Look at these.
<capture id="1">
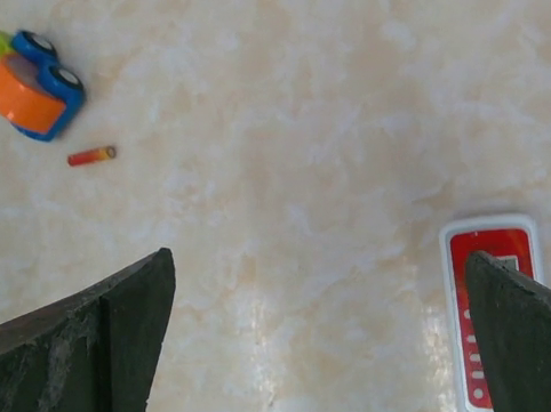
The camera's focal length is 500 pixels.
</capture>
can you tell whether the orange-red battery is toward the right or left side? Left
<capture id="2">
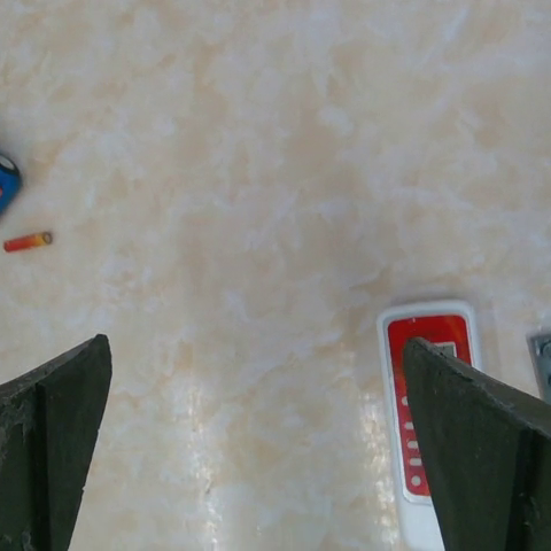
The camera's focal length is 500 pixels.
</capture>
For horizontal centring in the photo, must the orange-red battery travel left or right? Right
